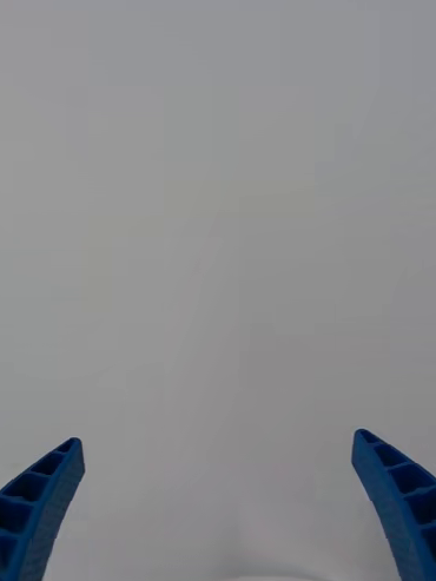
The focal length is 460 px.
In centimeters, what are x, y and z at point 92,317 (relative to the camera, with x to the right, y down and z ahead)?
(-6.8, 1.5, 25.0)

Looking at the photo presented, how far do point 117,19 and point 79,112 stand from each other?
0.045 m

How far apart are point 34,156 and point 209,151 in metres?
0.102

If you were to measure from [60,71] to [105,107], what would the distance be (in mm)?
32

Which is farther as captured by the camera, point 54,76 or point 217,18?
point 54,76

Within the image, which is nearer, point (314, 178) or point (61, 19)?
point (314, 178)

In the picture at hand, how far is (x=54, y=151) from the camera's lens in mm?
241

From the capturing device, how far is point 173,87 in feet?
0.691

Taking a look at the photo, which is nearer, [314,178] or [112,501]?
[314,178]

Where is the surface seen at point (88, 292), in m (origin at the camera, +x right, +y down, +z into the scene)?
(-0.069, 0.001, 0.248)

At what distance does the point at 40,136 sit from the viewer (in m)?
0.245

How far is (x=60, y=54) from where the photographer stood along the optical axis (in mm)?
232

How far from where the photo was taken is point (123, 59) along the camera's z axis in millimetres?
219

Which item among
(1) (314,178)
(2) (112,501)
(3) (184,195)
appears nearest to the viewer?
(1) (314,178)

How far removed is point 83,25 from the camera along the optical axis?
0.224m

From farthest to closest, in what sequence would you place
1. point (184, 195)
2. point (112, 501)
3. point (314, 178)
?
1. point (112, 501)
2. point (184, 195)
3. point (314, 178)

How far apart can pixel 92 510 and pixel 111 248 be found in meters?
0.165

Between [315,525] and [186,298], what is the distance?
124 millimetres

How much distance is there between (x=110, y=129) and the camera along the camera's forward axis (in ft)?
0.744

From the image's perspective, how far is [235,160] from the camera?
204 mm

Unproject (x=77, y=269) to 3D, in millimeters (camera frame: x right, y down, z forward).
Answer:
(-75, -11, 248)

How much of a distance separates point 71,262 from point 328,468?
167mm

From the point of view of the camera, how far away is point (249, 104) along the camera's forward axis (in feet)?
0.648
